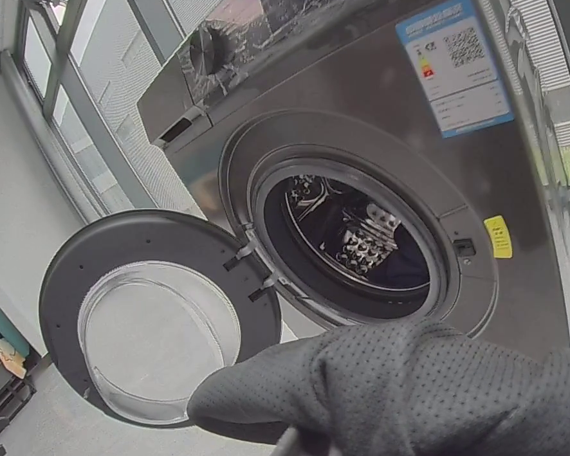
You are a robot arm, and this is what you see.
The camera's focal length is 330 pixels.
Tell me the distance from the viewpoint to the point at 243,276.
0.604 meters.
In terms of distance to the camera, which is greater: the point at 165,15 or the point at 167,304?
The point at 165,15.
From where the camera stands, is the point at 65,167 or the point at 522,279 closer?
The point at 522,279.
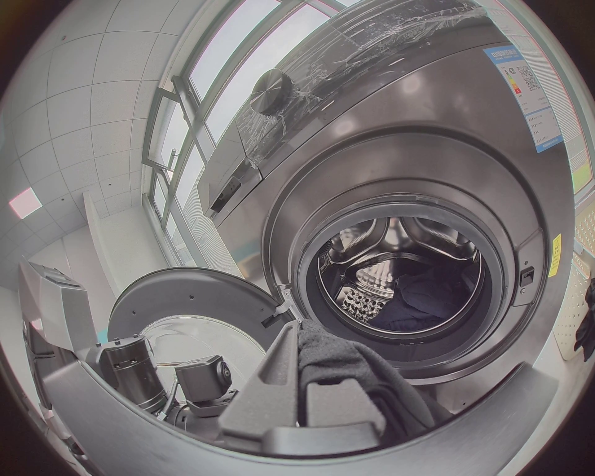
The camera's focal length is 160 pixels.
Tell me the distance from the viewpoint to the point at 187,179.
1.796 meters.
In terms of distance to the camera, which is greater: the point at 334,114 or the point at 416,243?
The point at 416,243.
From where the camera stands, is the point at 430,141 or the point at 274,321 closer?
The point at 430,141.
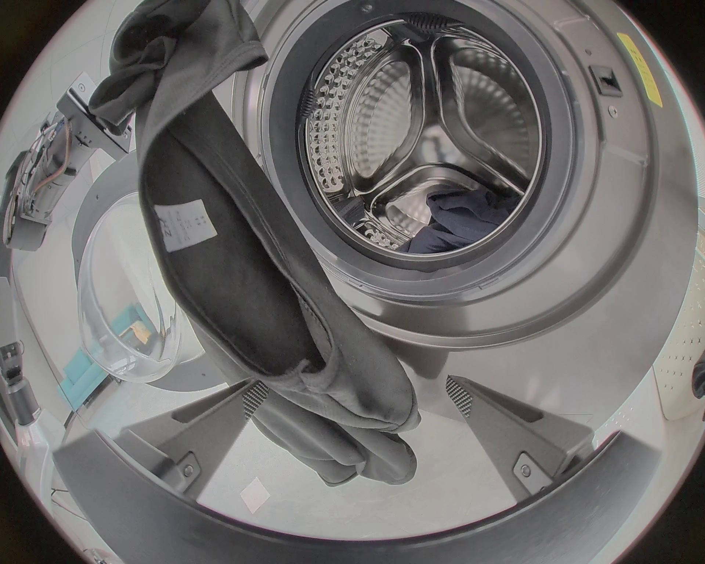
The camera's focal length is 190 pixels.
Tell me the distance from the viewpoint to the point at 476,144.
0.268 meters.
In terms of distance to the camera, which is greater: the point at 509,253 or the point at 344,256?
The point at 344,256.
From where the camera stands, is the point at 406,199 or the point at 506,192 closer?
The point at 506,192.
